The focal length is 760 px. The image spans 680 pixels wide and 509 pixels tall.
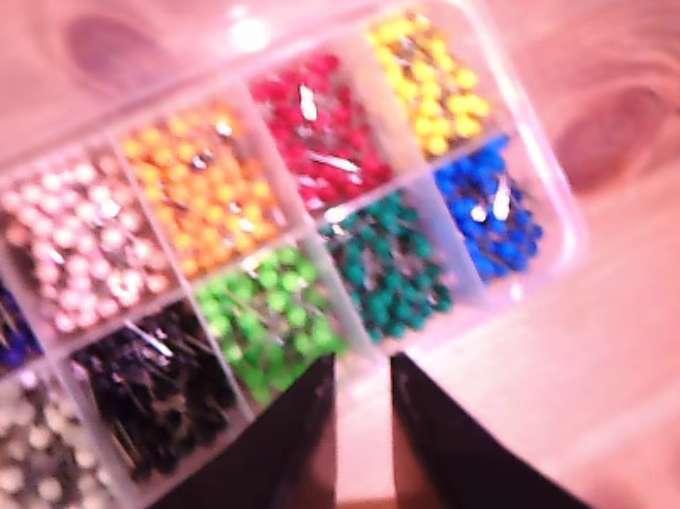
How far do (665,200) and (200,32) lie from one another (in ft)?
0.37

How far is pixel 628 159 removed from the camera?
178mm

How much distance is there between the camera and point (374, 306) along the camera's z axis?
0.15 meters

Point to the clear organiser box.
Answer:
[208, 273]

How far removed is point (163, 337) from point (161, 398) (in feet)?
0.04

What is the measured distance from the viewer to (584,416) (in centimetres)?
17.7

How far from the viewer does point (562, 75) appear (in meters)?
0.17

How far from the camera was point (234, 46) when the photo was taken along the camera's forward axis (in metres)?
0.15

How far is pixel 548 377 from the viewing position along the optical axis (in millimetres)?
174

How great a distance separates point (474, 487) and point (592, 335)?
0.324ft

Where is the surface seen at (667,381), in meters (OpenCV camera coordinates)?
(0.076, 0.029, 0.182)

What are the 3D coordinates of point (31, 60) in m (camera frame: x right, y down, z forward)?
(-0.059, -0.037, 0.145)

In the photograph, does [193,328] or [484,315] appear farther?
[484,315]

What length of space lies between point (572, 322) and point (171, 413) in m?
0.09

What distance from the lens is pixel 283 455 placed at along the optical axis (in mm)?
97

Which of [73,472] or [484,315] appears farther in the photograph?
[484,315]

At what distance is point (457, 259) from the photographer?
15.3cm
